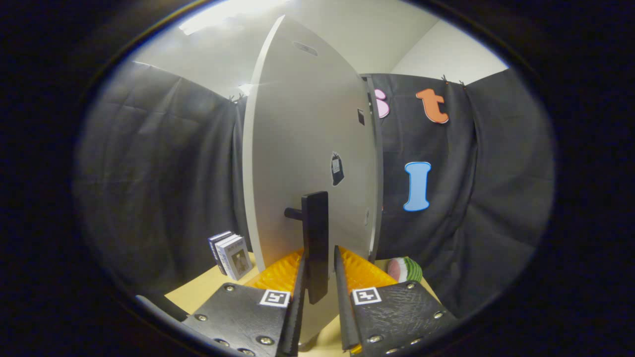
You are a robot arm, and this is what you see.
Question: distance camera the surface at 245,232
Use centimeters. Format: JSON
Answer: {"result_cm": 98.0}

Question: I need to know: is the surface at 224,236 nearer the camera than the surface at 420,227 is? Format: JSON
Answer: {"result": true}

Question: How far into the scene is the surface at 203,91, counting from the camera? Use centimeters. Format: JSON
Answer: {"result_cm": 66.8}

Question: How far away does the surface at 415,187 sit from the point where this was shot? Use centimeters. Format: JSON
Answer: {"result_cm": 73.9}

Question: So how far away from us is the surface at 249,278 in this picture? Use centimeters. Format: JSON
Answer: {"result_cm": 64.0}

Question: what is distance of the surface at 393,214 to the camera
Use centimeters. Format: JSON
Answer: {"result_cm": 79.4}

Question: How much distance lies between the surface at 224,236 and the surface at 420,227, point to point? Use centimeters. Format: JSON
Answer: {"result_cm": 103.1}

